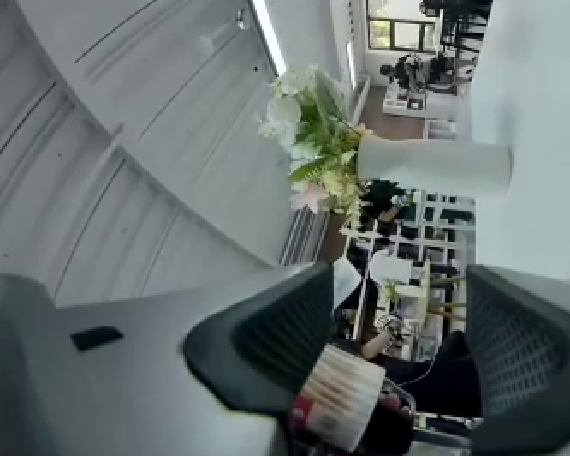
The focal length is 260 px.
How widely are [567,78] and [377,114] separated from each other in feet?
15.17

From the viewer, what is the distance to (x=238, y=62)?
2.59m

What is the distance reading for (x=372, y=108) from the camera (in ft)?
13.69

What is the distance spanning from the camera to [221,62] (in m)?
2.39

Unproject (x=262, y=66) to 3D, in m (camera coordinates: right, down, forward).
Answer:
(-0.407, -1.936, 2.931)

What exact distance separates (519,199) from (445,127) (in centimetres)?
441.5

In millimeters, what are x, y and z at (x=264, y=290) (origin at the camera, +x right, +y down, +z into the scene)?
(-6, 19, 84)

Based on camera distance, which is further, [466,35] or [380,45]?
[380,45]

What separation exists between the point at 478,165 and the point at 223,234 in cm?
282.6

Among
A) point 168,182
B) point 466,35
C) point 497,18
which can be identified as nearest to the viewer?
point 497,18

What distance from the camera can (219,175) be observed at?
296.7 centimetres

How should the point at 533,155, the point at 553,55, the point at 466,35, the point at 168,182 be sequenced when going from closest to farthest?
1. the point at 553,55
2. the point at 533,155
3. the point at 466,35
4. the point at 168,182

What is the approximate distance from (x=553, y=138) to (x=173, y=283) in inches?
117.40

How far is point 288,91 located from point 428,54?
450.3cm

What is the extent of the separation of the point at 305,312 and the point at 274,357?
0.062 ft

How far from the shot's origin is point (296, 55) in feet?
11.29

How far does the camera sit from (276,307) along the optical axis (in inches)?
3.22

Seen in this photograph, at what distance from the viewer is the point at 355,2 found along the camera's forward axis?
3.19 m

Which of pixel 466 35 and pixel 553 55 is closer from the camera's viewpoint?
pixel 553 55

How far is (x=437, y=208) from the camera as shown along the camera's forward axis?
234.4 cm

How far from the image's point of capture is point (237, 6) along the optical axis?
219.1cm

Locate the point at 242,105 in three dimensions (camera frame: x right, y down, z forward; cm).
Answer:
(-56.5, -135.0, 289.8)
